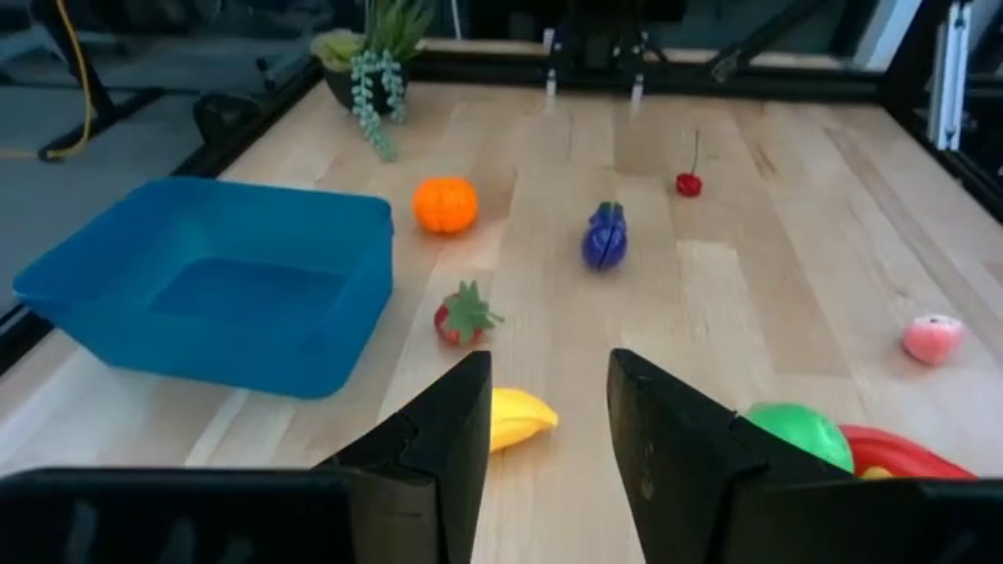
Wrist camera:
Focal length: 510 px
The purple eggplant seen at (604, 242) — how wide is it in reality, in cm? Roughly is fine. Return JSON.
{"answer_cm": 3}
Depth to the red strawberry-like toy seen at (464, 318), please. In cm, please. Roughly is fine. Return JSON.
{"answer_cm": 31}
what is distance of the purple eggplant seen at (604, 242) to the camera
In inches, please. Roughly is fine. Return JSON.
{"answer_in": 14}
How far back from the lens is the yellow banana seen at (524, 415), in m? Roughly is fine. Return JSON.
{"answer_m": 0.26}
